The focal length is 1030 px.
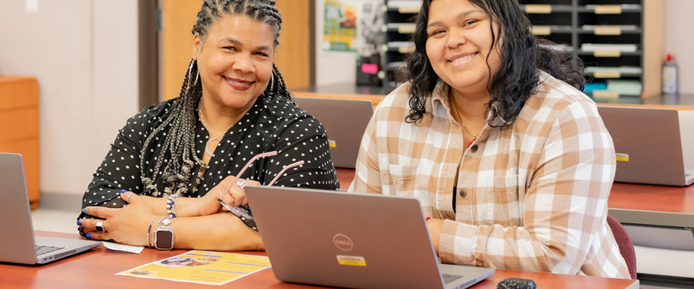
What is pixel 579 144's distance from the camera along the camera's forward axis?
6.13 ft

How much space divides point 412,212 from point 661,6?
3.60 metres

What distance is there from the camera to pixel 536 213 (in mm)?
1857

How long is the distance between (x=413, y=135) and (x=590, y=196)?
42 centimetres

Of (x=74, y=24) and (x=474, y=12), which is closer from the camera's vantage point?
(x=474, y=12)

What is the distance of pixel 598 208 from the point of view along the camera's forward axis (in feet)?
6.11

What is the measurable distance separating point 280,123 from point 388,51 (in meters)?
2.80

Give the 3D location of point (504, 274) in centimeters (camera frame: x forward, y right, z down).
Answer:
(174, 27, 22)

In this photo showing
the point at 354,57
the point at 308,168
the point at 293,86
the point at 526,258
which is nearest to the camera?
the point at 526,258

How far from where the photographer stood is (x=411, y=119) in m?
2.13

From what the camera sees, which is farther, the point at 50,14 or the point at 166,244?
the point at 50,14

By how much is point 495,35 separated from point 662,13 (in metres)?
2.98

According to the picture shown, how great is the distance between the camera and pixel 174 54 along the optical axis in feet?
18.7

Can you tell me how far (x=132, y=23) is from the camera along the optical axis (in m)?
5.73

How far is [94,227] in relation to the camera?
6.79 feet

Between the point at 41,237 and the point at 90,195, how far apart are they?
0.14 metres

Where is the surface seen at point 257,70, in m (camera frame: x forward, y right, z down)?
(2.25, -0.19, -0.16)

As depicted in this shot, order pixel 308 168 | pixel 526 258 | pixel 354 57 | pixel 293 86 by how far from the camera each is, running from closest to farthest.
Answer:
pixel 526 258 < pixel 308 168 < pixel 354 57 < pixel 293 86

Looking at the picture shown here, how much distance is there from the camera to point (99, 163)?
19.3 ft

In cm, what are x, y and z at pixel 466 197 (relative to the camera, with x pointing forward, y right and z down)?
(202, 23, 10)

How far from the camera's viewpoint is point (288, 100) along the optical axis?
236 cm

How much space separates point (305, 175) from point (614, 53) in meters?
2.75

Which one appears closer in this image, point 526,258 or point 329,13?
point 526,258
